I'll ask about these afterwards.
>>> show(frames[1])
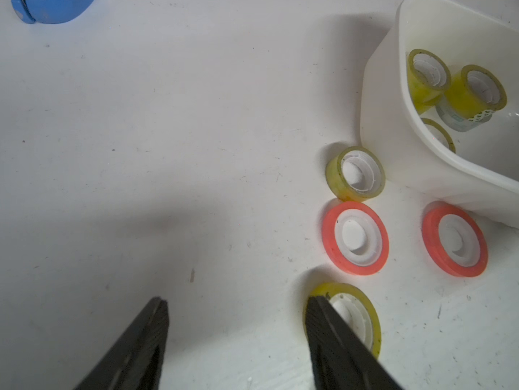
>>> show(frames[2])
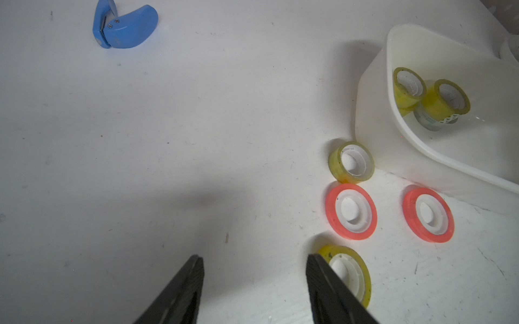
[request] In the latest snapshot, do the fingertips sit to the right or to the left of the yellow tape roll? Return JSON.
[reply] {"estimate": "left"}
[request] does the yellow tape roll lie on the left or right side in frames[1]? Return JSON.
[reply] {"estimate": "right"}
